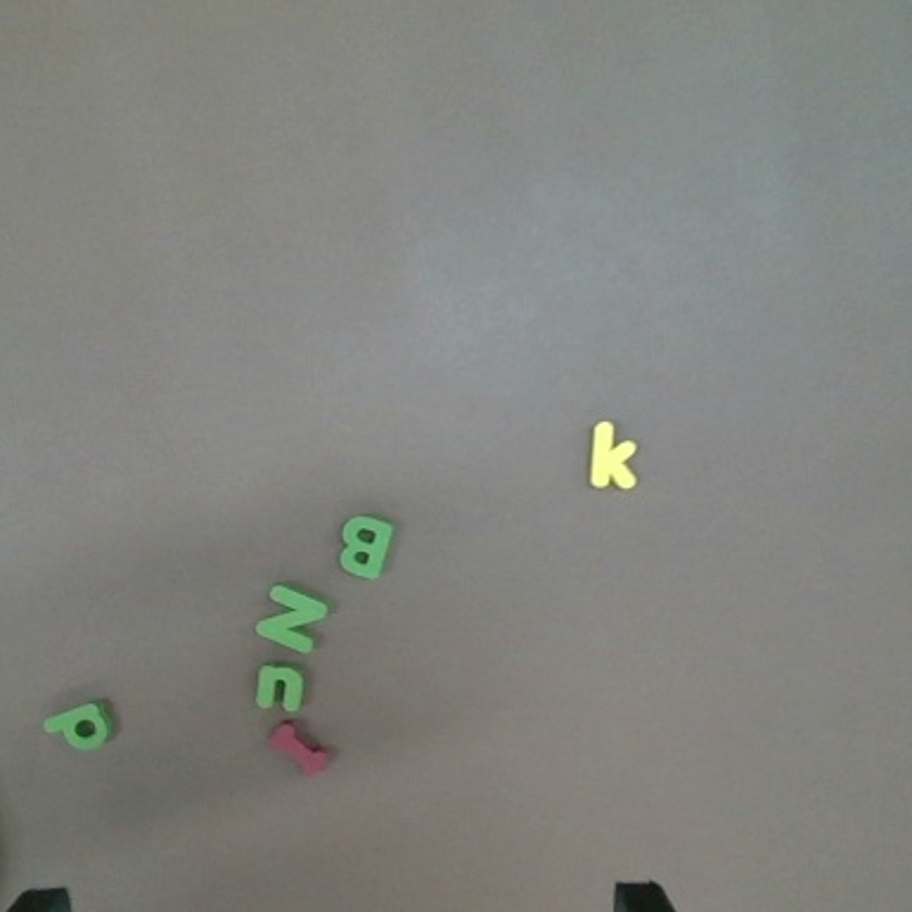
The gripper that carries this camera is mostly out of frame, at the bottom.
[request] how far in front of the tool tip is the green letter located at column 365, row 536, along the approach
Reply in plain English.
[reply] The along-axis distance from the fingertips to the green letter located at column 365, row 536 works out to 32.8 cm.
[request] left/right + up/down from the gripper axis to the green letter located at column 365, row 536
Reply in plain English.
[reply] The alignment correction needed for the green letter located at column 365, row 536 in the tool frame is 0.7 cm to the left and 3.7 cm up.
